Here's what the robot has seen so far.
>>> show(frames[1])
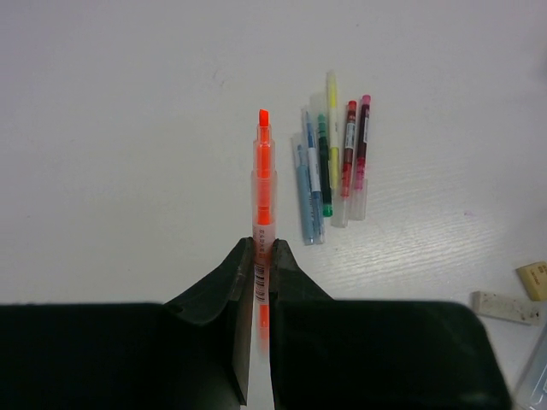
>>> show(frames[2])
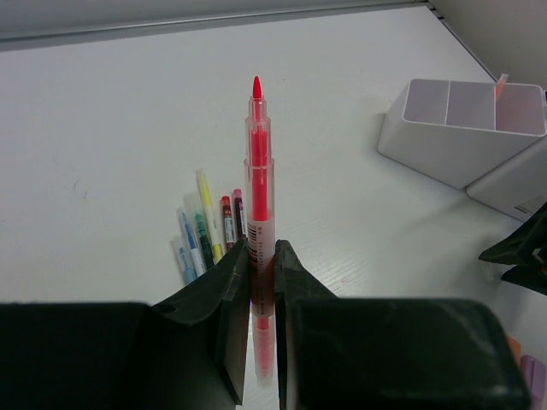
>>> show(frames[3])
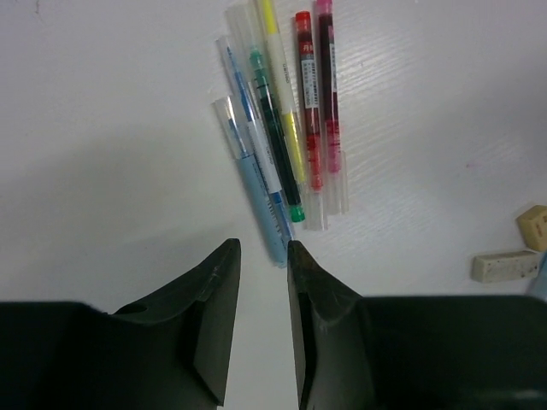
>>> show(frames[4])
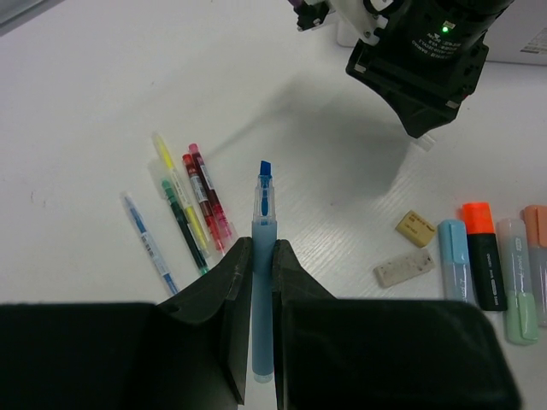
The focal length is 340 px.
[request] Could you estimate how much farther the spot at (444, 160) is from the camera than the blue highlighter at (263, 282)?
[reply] Roughly 21.8 centimeters farther from the camera.
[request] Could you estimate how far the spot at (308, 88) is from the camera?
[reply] I'd say 38.8 centimeters.
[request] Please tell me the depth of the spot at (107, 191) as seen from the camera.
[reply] Approximately 34.7 centimeters.
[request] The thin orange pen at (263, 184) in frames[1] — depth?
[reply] 12.2 centimeters, roughly.
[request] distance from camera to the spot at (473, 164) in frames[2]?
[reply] It's about 43.9 centimeters away.
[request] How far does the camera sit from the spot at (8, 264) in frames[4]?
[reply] Roughly 32.3 centimeters from the viewpoint.
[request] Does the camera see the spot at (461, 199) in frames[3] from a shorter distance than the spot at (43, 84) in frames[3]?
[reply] No.
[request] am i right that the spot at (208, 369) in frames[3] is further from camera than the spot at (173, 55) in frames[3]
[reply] No.
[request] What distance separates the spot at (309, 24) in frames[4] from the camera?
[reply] The camera is 27.3 centimeters from the spot at (309, 24) in frames[4].
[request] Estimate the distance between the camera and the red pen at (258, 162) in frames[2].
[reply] Roughly 10.5 centimeters from the viewpoint.
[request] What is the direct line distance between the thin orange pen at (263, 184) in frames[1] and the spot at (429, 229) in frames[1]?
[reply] About 26.2 centimeters apart.
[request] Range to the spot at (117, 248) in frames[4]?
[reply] Approximately 32.9 centimeters.
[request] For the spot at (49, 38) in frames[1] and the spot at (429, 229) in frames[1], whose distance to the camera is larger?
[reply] The spot at (49, 38) in frames[1].
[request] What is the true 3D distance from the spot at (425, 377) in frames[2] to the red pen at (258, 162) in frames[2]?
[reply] My estimate is 8.3 centimeters.
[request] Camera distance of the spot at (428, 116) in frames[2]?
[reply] I'd estimate 47.0 centimeters.
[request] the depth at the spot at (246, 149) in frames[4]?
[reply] 36.3 centimeters from the camera.
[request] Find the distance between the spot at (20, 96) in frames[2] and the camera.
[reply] It's roughly 39.1 centimeters from the lens.
